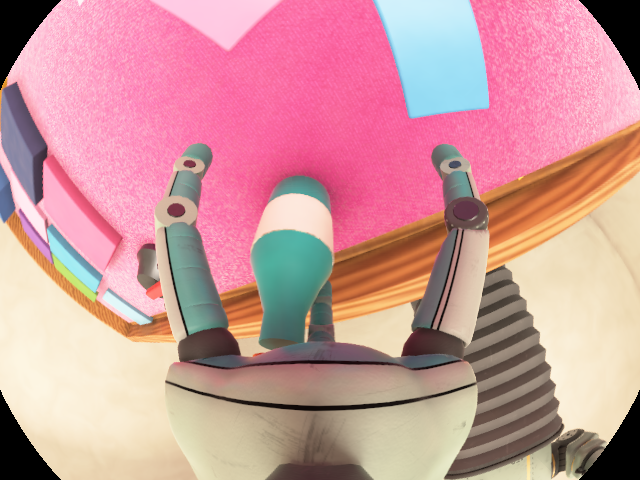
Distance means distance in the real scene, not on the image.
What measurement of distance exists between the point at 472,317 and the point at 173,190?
4.45 inches

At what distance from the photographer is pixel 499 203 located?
7.78 inches

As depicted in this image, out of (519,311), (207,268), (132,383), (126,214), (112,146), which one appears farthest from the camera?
(132,383)

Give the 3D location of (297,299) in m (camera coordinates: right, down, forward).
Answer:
(-0.013, 0.034, 0.117)

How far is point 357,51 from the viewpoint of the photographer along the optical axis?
0.11 meters

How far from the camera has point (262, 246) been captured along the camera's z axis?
0.13 m

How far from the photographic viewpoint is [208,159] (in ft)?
0.33

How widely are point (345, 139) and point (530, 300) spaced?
2.06 meters

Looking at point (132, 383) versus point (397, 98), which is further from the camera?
point (132, 383)

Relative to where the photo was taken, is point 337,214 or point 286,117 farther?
point 337,214

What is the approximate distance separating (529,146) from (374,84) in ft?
0.65

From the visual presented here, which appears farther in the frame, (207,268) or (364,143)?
(364,143)

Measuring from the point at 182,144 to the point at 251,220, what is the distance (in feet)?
0.37

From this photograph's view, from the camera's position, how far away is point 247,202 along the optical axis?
21.1cm

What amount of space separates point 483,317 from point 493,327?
0.04 meters

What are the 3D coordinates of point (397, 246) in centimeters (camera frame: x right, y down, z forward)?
(9.5, 0.8, 25.0)

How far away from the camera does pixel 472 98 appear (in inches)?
4.85

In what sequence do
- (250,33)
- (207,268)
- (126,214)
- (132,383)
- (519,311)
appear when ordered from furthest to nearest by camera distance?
(132,383), (519,311), (126,214), (250,33), (207,268)

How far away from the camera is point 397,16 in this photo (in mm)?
86

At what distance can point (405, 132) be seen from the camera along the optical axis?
157 mm

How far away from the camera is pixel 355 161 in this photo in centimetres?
18.0

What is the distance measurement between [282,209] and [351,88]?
10.9 cm

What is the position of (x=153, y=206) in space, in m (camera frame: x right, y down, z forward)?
(-0.211, -0.043, 0.211)
